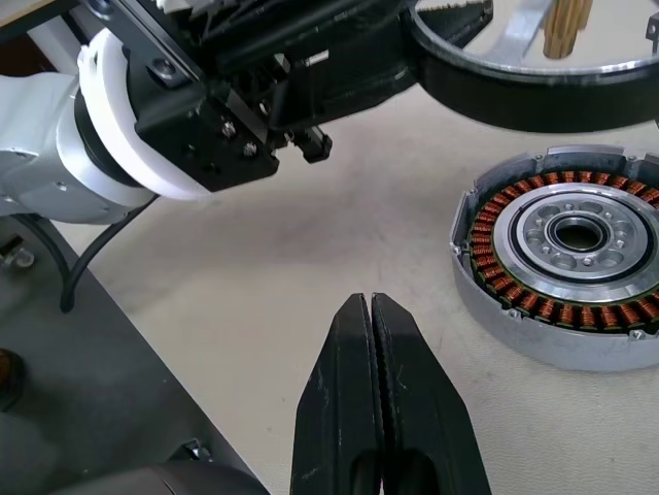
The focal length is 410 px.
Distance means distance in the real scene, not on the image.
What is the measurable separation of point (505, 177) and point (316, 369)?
0.140 meters

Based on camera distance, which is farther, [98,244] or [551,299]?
[98,244]

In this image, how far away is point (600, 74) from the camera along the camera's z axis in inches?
2.79

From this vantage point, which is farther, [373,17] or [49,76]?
[49,76]

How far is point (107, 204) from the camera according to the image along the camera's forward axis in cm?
15.7

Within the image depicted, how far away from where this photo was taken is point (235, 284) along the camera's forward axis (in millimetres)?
213

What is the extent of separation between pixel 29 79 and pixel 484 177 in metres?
0.192

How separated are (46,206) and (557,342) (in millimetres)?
199

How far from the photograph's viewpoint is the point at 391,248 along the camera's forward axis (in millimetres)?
196

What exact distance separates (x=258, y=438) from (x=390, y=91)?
133 millimetres

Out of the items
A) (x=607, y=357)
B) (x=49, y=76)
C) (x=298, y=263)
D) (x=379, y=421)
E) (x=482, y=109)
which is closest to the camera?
(x=379, y=421)

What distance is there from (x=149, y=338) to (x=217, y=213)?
0.090 m

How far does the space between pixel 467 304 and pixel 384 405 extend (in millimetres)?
102

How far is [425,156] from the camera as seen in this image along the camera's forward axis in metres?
0.233

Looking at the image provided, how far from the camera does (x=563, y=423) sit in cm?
12.9

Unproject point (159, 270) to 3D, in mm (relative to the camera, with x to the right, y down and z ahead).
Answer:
(-100, 15, 241)

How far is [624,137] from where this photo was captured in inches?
7.78

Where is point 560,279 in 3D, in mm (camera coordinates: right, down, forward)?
(81, 12, 137)

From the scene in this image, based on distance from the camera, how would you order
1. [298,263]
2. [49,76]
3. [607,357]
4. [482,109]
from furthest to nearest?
[298,263], [49,76], [607,357], [482,109]

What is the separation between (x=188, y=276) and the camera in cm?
22.9

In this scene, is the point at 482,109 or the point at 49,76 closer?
the point at 482,109

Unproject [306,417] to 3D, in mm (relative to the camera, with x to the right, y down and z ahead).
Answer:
(-3, 28, 65)

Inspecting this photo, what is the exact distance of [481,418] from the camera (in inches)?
5.40
